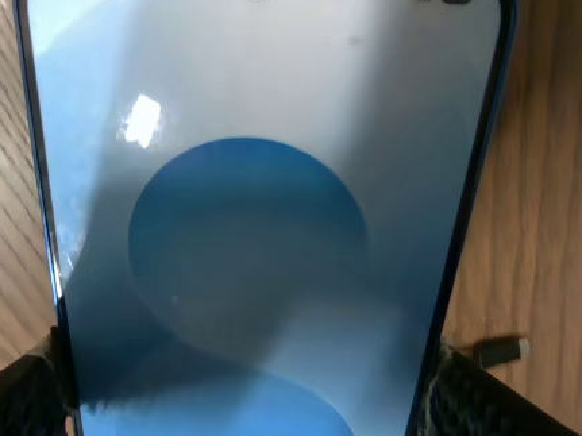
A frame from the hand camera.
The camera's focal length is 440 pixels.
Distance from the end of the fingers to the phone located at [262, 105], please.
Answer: approx 5.8 cm
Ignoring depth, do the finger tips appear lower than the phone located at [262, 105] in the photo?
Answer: yes
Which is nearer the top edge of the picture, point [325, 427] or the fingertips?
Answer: the fingertips
